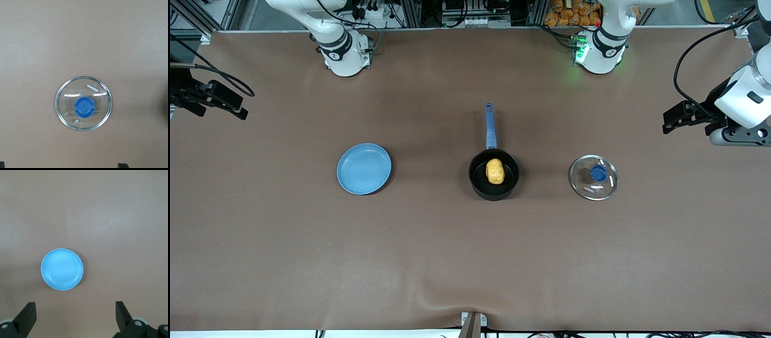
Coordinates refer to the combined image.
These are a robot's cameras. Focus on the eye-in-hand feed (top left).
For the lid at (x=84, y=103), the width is 17 centimetres.
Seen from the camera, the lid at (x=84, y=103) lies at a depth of 52 centimetres.
